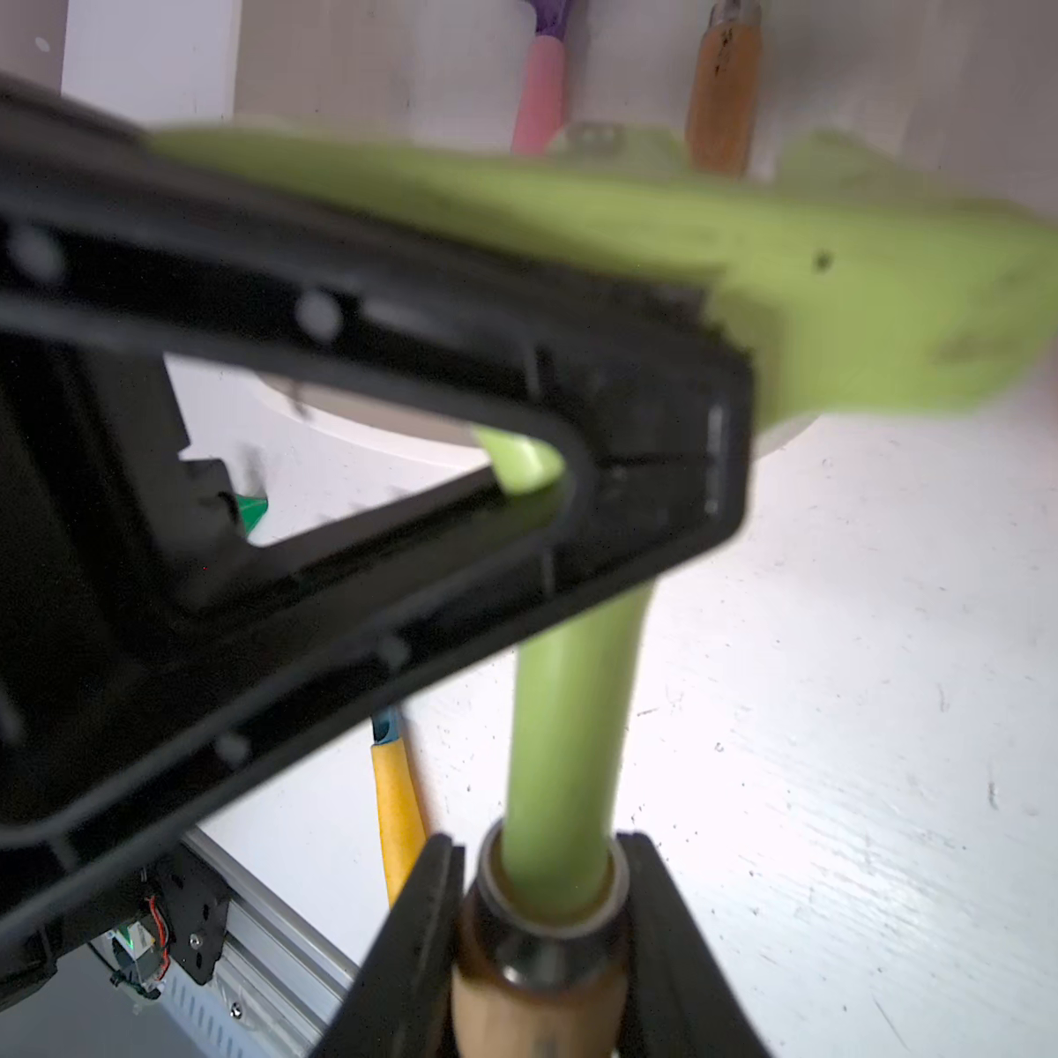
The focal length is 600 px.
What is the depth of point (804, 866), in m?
0.231
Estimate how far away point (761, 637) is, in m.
0.237
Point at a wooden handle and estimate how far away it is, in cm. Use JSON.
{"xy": [731, 49], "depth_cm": 21.4}
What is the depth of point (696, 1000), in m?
0.063
